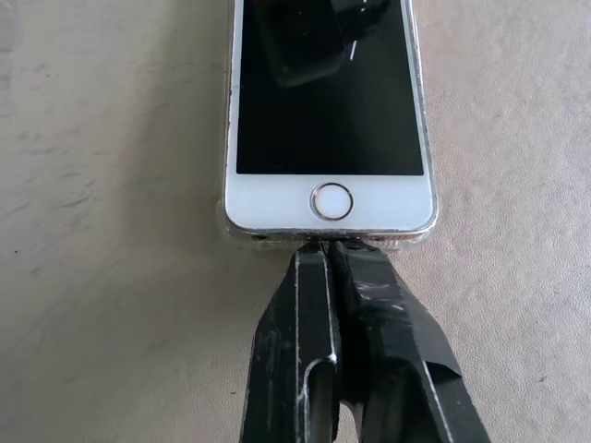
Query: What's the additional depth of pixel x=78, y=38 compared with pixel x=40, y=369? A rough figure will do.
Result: 26 mm.
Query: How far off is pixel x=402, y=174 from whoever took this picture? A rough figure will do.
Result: 101 mm.
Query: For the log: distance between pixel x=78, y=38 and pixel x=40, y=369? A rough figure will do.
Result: 105 mm.
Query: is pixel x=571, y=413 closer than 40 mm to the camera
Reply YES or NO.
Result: NO.
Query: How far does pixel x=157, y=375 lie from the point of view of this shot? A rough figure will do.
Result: 97 mm.
